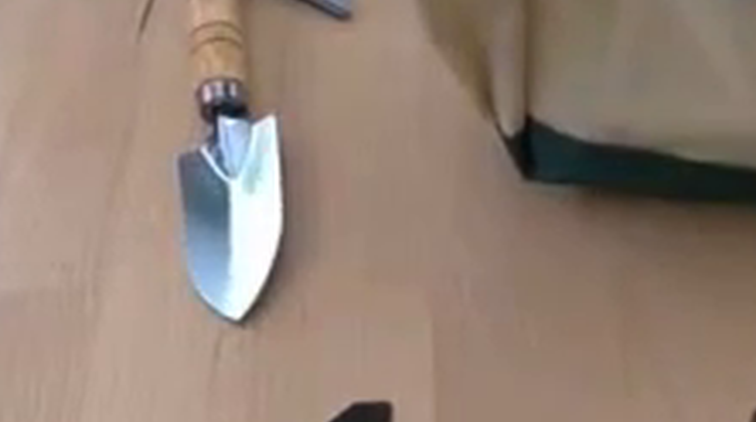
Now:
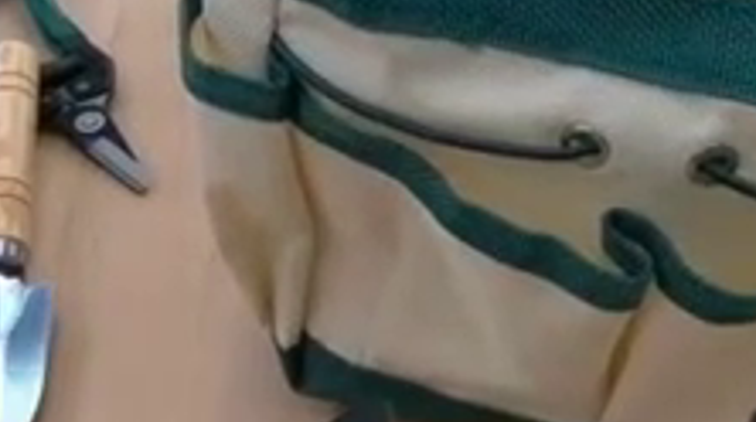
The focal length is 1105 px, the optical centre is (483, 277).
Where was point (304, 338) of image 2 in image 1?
[529, 122]
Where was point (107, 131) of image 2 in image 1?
out of view
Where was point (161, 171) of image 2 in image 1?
out of view
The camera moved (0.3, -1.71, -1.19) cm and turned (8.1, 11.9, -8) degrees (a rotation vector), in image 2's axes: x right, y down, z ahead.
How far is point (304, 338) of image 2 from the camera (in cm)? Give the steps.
Match in image 1: (529, 122)
Lens distortion: small
With the camera's turn undone = (529, 122) rotated by (-8.1, -11.9, 8) degrees = (309, 270)
Disparity in y = 270 - 338 = -68 px
Pixels from centre = 270 - 277 = -7 px
Depth = (focal length * move down - pixels from centre * move ahead) / disparity = (1105 * (-1.71) - (-7) * (-1.19)) / (-68) = (-1889.55 - 8.33) / (-68) = -1897.88 / (-68) = 27.9 cm
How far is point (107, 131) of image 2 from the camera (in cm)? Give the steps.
Match in image 1: out of view, so can't triangulate
Depth by eye: about 38.2 cm
